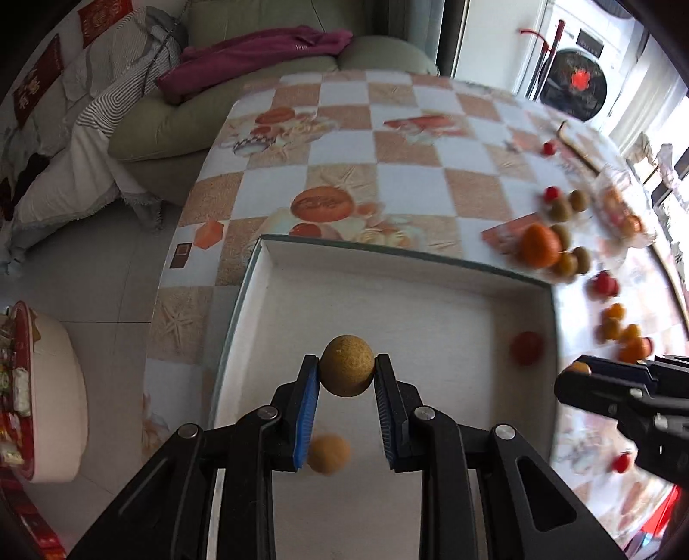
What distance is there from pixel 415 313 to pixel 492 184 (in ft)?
0.548

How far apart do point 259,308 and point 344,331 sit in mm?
58

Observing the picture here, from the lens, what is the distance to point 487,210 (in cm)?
21.1

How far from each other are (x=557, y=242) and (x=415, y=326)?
144 millimetres

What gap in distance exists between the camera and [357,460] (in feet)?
0.456

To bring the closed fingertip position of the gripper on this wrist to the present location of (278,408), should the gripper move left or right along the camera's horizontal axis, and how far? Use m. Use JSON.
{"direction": "left", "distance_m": 0.023}

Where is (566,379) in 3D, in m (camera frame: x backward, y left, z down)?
(-0.092, -0.108, 0.042)

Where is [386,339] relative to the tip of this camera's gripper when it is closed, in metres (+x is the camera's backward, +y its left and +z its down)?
(-0.038, -0.026, -0.005)

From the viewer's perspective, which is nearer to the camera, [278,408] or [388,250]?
[278,408]

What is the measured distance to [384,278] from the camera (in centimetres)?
18.4

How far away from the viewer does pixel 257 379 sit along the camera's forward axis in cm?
16.1

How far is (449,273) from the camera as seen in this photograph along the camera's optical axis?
0.166 meters

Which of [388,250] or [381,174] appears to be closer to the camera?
[388,250]

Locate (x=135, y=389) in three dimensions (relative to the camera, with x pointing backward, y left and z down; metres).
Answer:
(-0.668, 0.743, 0.335)

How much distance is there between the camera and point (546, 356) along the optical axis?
14.6 cm

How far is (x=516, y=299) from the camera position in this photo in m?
0.173

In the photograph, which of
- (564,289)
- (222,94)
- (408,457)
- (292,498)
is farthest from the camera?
(222,94)

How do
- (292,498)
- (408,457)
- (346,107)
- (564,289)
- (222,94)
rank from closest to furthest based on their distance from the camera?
(408,457) < (292,498) < (564,289) < (346,107) < (222,94)

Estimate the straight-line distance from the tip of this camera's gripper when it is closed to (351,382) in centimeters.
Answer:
2.5

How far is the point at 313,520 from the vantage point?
12.3 cm

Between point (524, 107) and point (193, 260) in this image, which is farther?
point (524, 107)

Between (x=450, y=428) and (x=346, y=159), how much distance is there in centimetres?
24.0

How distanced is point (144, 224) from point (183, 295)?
1041 mm

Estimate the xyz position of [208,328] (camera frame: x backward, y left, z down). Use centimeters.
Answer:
(-17.5, 10.2, 2.6)

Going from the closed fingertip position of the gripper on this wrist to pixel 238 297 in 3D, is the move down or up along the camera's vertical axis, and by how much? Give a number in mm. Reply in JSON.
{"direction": "up", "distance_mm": 33}

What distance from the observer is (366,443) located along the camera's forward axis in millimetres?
143

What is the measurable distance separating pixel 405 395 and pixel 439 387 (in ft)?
0.253
